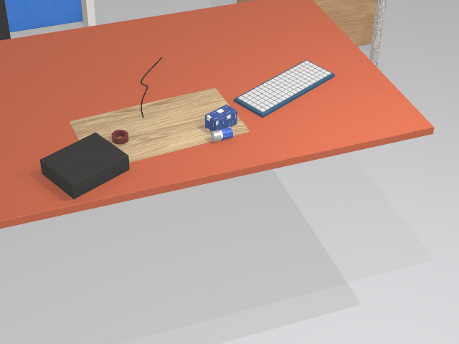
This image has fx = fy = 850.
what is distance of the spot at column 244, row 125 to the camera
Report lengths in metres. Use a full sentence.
From the viewpoint of this photo, the spot at column 244, row 125 is 2.67 metres away.
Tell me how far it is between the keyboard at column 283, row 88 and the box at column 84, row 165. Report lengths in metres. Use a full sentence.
In the real scene, the keyboard at column 283, row 88 and the box at column 84, row 165 are separated by 0.76 metres, point to point.
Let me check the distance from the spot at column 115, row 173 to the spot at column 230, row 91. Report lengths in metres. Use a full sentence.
The segment joining the spot at column 115, row 173 and the spot at column 230, row 91 has a length of 0.57 metres.
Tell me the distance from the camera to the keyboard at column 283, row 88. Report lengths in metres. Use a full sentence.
The keyboard at column 283, row 88 is at a depth of 2.82 metres.
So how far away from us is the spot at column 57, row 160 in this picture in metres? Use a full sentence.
The range from the camera to the spot at column 57, row 160 is 2.43 metres.
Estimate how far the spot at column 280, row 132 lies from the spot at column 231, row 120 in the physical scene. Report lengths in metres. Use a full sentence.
The estimated distance from the spot at column 280, row 132 to the spot at column 231, row 120 is 0.16 metres.
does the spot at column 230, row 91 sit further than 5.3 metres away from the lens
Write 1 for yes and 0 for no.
0
